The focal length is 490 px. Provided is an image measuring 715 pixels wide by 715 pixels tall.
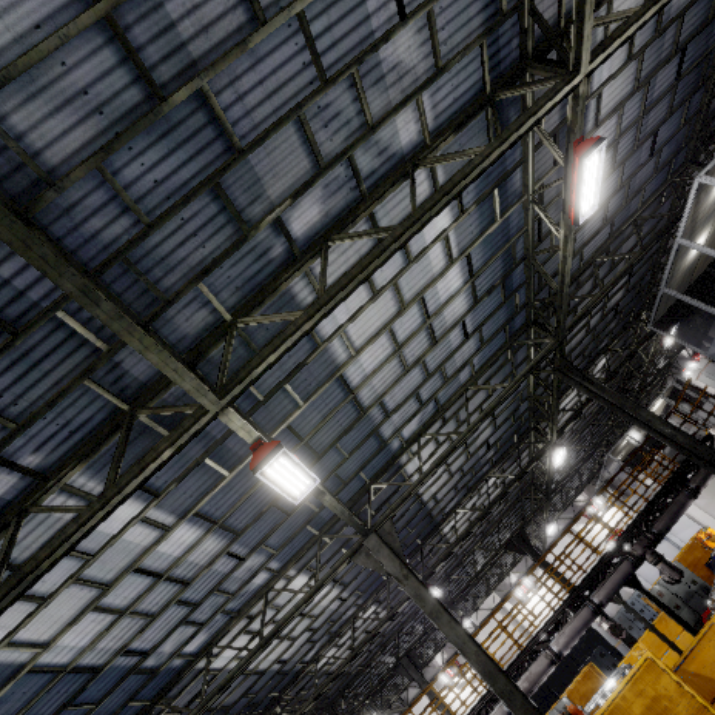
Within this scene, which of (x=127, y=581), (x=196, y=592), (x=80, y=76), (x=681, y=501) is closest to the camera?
(x=80, y=76)

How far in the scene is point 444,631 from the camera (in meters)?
10.9

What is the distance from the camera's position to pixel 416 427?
13.7 m

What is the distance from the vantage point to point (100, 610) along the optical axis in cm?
888

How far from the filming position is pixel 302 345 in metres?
8.76

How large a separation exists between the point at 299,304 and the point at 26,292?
387cm

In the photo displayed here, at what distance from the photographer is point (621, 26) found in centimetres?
818

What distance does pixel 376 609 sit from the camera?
20.4 meters

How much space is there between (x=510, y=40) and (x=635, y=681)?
12.7 meters

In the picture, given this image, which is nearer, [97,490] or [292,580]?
[97,490]

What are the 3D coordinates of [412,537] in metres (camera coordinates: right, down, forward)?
(2.06, 6.81, 18.56)

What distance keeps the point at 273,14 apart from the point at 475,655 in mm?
11813

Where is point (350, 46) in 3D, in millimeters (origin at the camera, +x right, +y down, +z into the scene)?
(-93, -3937, 6332)

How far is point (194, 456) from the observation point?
8451mm

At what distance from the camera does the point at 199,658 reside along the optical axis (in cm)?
1219

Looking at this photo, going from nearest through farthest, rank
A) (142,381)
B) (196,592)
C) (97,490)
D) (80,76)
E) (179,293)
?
(80,76)
(179,293)
(142,381)
(97,490)
(196,592)

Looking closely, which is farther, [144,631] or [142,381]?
[144,631]

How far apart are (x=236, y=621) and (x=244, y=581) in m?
1.39

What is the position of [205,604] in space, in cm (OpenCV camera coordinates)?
(-354, 577, 1133)

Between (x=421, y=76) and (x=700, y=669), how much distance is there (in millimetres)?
14390

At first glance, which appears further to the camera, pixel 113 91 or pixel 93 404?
pixel 93 404

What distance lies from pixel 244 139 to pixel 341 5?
195cm

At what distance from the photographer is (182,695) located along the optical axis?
13.1 m
